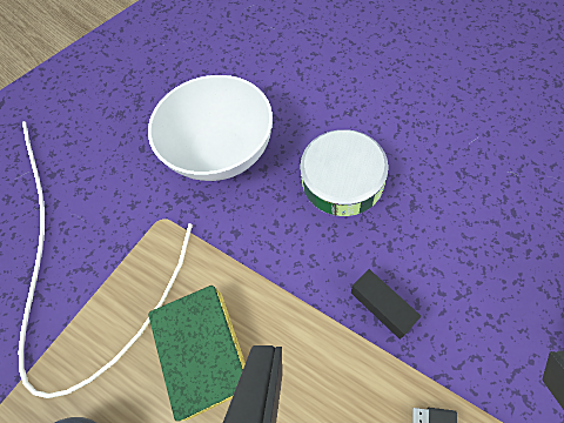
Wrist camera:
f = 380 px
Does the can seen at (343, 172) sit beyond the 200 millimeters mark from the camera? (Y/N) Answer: Y
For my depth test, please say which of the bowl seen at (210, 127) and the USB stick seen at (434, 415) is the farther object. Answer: The bowl
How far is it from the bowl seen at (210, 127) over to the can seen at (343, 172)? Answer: 168 millimeters
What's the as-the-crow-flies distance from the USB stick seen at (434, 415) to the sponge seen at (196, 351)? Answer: 190 millimeters
